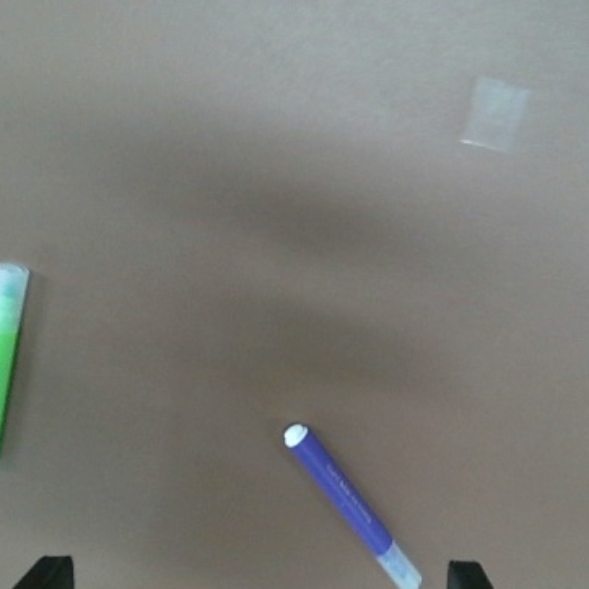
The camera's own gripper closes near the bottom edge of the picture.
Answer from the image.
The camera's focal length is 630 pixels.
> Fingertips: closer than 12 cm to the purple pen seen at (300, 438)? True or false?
False.
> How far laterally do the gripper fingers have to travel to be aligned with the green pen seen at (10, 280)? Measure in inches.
The left-right offset of the green pen seen at (10, 280) with respect to the end effector is 5.8 in to the left.
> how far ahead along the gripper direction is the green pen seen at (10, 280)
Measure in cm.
Along the tool axis, the green pen seen at (10, 280) sits beyond the tool tip by 17.9 cm.
